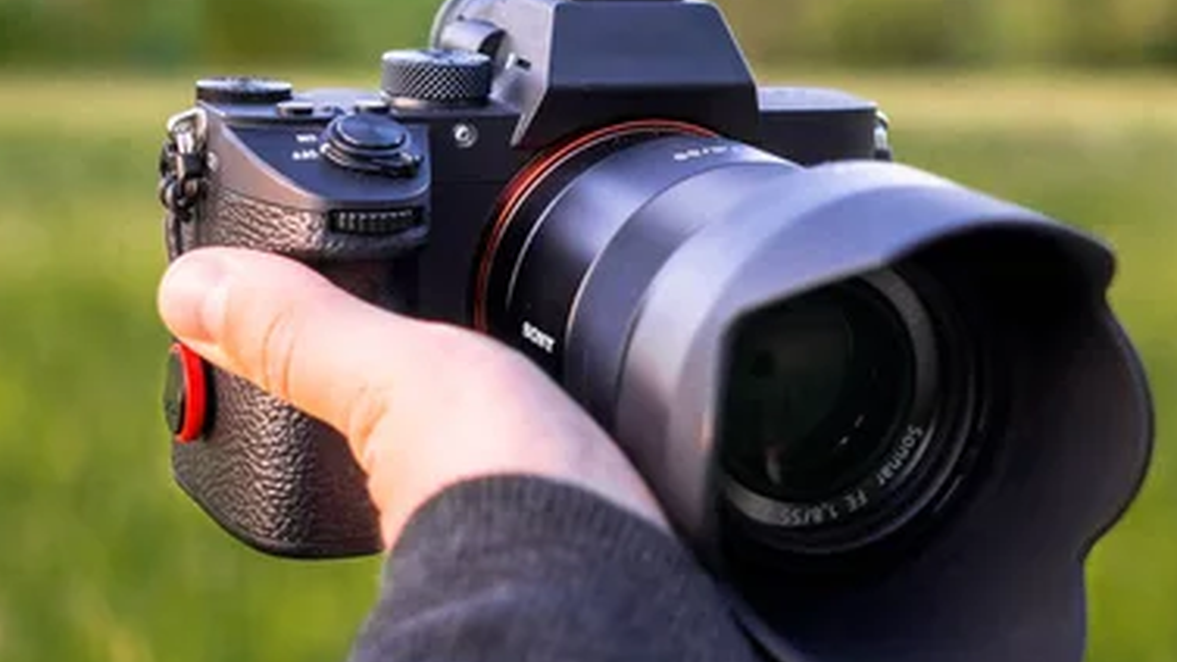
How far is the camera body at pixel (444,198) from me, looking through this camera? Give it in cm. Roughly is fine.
Somewhere near 54 centimeters.

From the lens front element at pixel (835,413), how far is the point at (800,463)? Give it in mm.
Approximately 9 millimeters.

